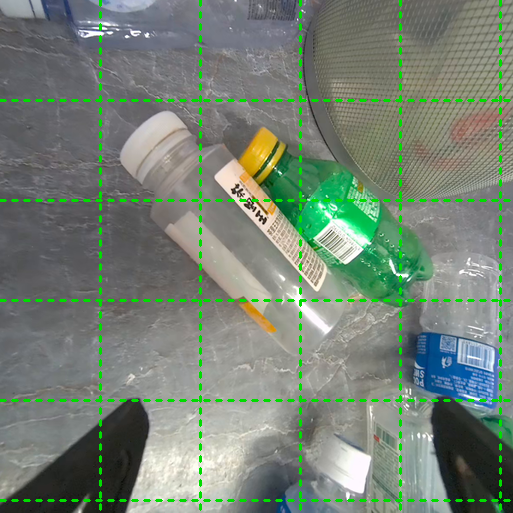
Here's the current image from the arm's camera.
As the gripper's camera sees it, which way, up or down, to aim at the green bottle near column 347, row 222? I'd say up.
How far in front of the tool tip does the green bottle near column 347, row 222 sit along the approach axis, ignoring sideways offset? 11.3 cm along the approach axis.
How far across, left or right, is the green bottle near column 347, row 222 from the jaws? Estimate: 4.4 cm to the right.
